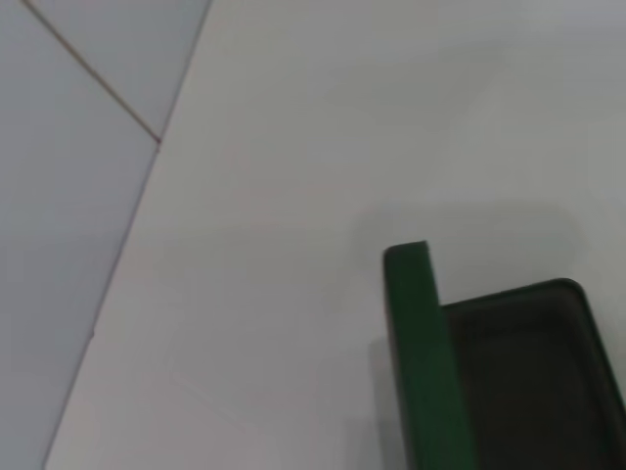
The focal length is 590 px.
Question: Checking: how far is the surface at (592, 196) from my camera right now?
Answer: The camera depth at the surface at (592, 196) is 268 millimetres.

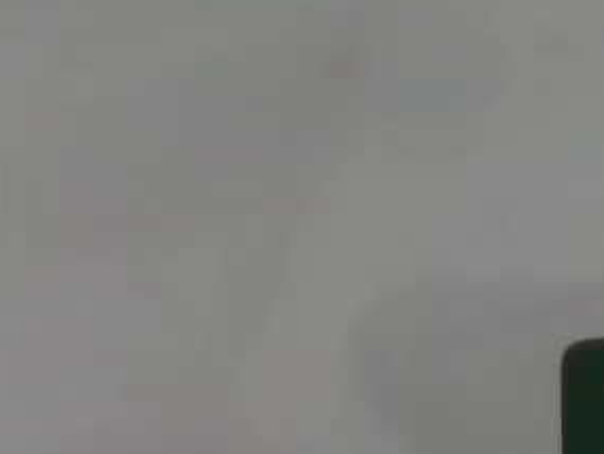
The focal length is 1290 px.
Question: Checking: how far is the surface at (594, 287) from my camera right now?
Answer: The camera depth at the surface at (594, 287) is 299 millimetres.

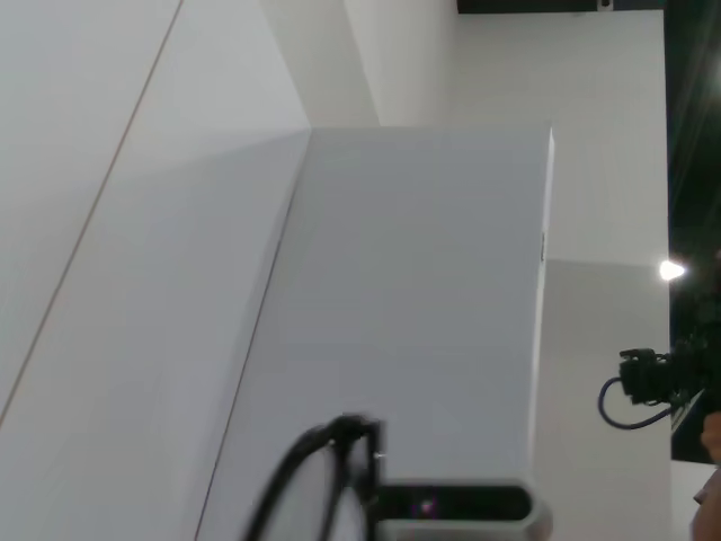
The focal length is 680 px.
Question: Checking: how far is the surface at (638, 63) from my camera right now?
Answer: The camera depth at the surface at (638, 63) is 2270 millimetres.

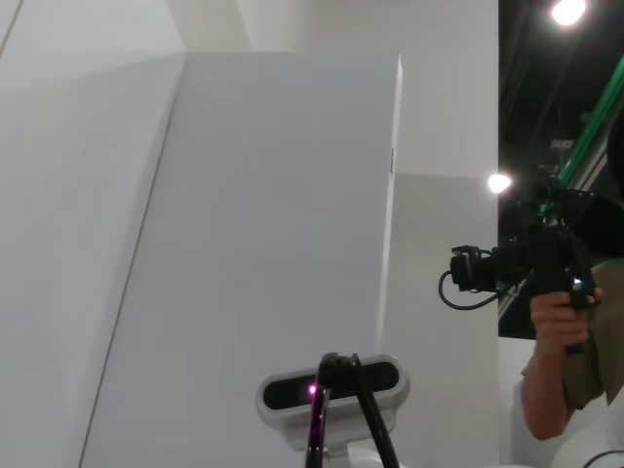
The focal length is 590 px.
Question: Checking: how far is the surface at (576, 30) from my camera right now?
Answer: The camera depth at the surface at (576, 30) is 3471 millimetres.

